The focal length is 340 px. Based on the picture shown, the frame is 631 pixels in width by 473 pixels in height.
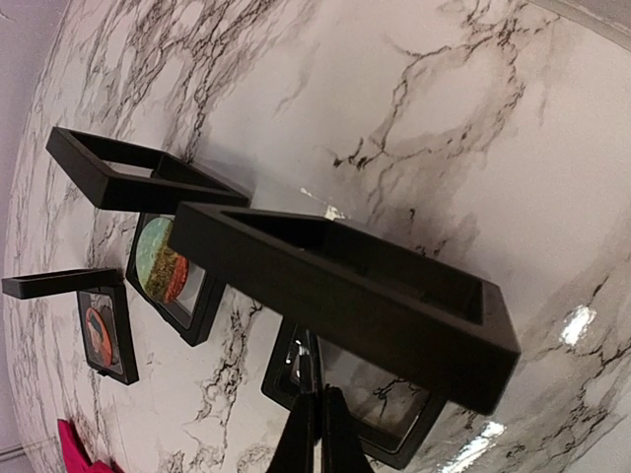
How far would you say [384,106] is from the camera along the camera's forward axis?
120 mm

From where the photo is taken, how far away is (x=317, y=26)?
0.133 metres

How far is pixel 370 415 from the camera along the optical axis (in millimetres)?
123

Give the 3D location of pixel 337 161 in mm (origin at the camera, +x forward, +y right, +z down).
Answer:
(130, 12, -28)

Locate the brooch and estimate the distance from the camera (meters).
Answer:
(309, 367), 0.103 meters

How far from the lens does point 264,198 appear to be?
146 millimetres

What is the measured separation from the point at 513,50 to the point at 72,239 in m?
0.328

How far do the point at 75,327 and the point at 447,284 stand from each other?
1.011 ft

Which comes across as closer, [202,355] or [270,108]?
[270,108]

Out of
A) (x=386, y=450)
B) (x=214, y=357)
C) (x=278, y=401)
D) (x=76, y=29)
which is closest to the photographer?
(x=386, y=450)

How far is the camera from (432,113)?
4.39 inches

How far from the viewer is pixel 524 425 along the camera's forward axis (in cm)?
9.3

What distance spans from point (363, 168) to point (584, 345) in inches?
4.10

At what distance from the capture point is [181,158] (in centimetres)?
17.3

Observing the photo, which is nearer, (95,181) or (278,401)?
(95,181)

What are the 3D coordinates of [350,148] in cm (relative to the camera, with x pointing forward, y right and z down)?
(12.7, 1.6, -3.3)

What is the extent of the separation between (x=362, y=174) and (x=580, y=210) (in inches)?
3.17

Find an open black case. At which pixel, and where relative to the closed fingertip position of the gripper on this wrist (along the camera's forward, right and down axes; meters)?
(394, 409), offset (0.024, 0.033, 0.017)

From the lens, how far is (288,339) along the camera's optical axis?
5.16 inches
